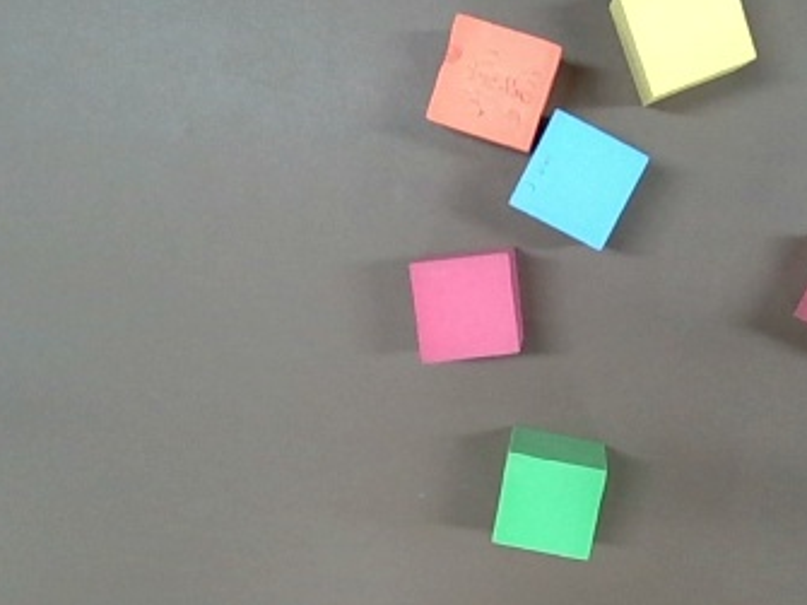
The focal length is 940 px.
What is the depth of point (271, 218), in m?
0.601
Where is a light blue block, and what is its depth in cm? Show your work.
Pixel: (584, 172)
Endpoints: (555, 228), (602, 134)
Size in the image = √((602 - 555)² + (228 - 134)²) = 105 px
Physical size ≈ 5.9 cm
Depth = focal length · physical size / size in the image = 940 · 5.9 / 105 = 52.8 cm
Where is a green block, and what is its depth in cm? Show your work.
Pixel: (555, 473)
Endpoints: (540, 550), (562, 436)
Size in the image = √((562 - 540)² + (550 - 436)²) = 116 px
Physical size ≈ 7.4 cm
Depth = focal length · physical size / size in the image = 940 · 7.4 / 116 = 60.0 cm
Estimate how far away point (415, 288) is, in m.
0.549
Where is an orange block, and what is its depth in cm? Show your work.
Pixel: (492, 92)
Endpoints: (478, 135), (511, 29)
Size in the image = √((511 - 478)² + (135 - 29)²) = 111 px
Physical size ≈ 6.0 cm
Depth = focal length · physical size / size in the image = 940 · 6.0 / 111 = 50.8 cm
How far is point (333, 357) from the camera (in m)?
0.619
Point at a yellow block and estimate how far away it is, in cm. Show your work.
Pixel: (680, 15)
Endpoints: (624, 48), (741, 3)
Size in the image = √((741 - 624)² + (48 - 3)²) = 125 px
Physical size ≈ 6.7 cm
Depth = focal length · physical size / size in the image = 940 · 6.7 / 125 = 50.4 cm
